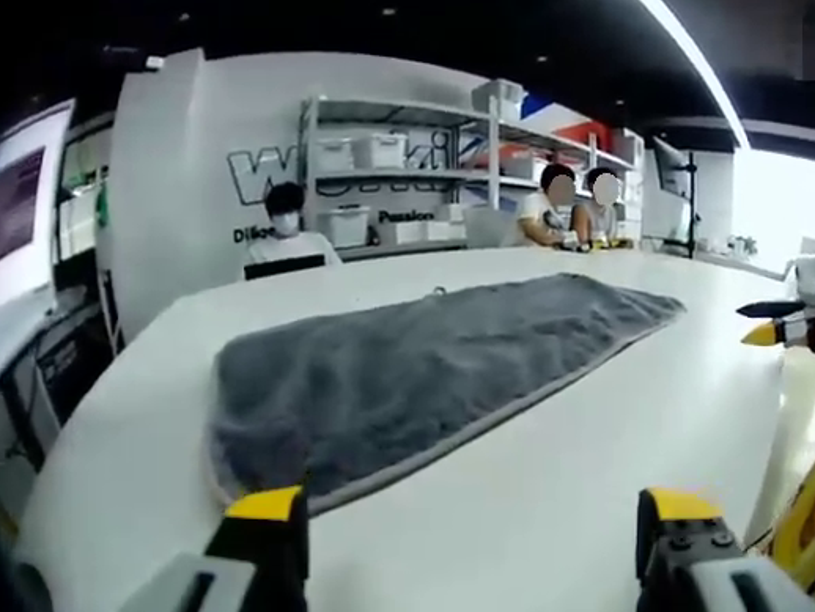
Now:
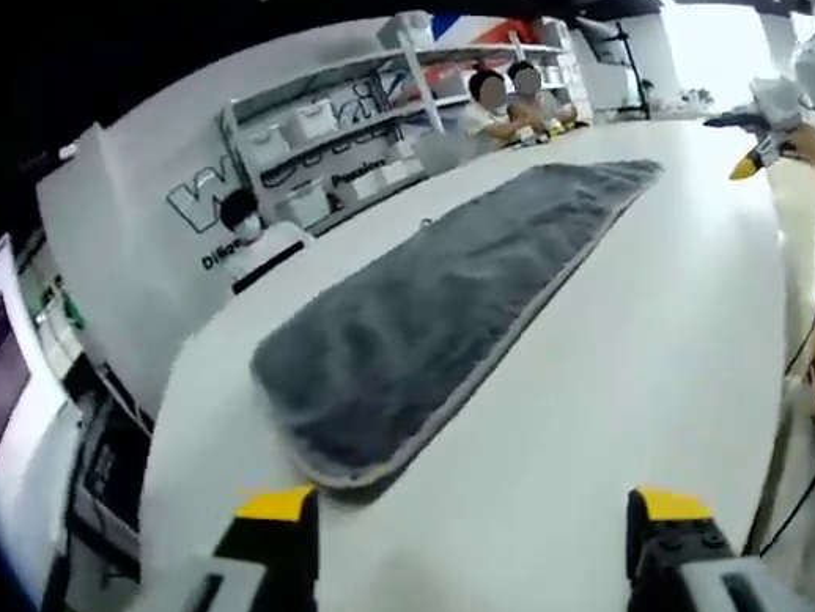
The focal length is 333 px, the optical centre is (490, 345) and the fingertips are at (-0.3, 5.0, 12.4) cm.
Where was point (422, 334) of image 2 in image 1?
[380, 400]
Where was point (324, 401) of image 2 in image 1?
[259, 421]
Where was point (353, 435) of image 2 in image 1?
[268, 466]
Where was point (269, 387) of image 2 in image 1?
[222, 383]
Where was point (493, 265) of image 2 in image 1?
[478, 358]
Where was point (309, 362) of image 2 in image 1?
[267, 377]
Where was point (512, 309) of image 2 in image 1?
[474, 410]
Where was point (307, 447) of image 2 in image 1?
[221, 456]
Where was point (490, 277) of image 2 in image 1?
[469, 370]
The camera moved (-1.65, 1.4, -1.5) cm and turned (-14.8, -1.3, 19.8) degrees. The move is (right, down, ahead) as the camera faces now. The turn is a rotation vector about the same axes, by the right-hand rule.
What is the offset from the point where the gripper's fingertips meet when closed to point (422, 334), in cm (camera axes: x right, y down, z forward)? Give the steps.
Match in image 1: (380, 400)
Lens distortion: too large to triangulate
Depth by eye ≈ 26.5 cm
Right of the camera = (x - centre x) × depth / focal length = (422 - 490) × 26.5 / 333 = -5.4 cm
Down from the camera = (y - centre y) × depth / focal length = (334 - 345) × 26.5 / 333 = -0.9 cm
Offset = (right, down, depth) - fingertips = (-5.4, -0.9, 26.5) - (-0.3, 5.0, 12.4) = (-5.1, -5.9, 14.1) cm
Is that point where the fingertips would close? no
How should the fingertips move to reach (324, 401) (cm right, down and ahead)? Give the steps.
Match in image 1: (259, 421)
Lens distortion: too large to triangulate
Depth by eye ≈ 22.8 cm
Right of the camera ≈ -12.5 cm
Down from the camera ≈ 4.2 cm
Offset = (right, down, depth) - fingertips = (-12.5, 4.2, 22.8) - (-0.3, 5.0, 12.4) = (-12.2, -0.8, 10.4) cm
Is that point where the fingertips would close? no
